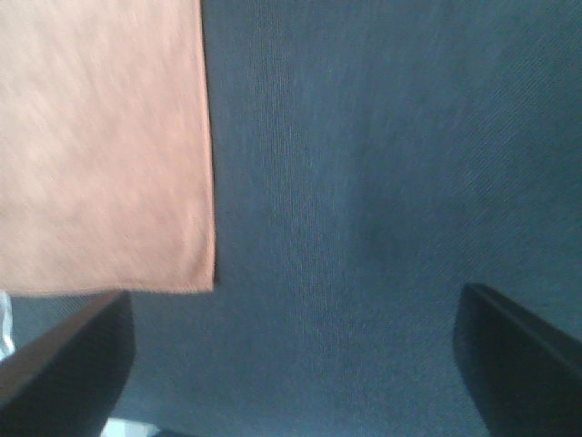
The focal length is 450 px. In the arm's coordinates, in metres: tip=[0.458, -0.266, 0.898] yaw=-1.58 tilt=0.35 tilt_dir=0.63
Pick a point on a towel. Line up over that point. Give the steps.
Towel: pixel (100, 147)
Going straight down, the gripper lands at: (340, 235)
Gap right in the picture ≈ -0.161 m
Gap up in the picture ≈ 0.052 m
Picture right, in the arm's axes = (cos(yaw), sin(yaw)) = (cos(-1.58), sin(-1.58)) = (-0.009, -1.000)
Picture up, in the arm's axes = (-sin(yaw), cos(yaw)) = (1.000, -0.009)
Move = gap right × picture right + gap up × picture up = -0.161 × (-0.009, -1.000) + 0.052 × (1.000, -0.009) = (0.053, 0.161) m
New position = tip + move = (0.458, -0.266) + (0.053, 0.161) = (0.511, -0.105) m
Length of the move = √(0.053² + 0.161²) = 0.169 m
Lined up before the move (within 0.02 m)? 0.169 ≥ 0.02, so no
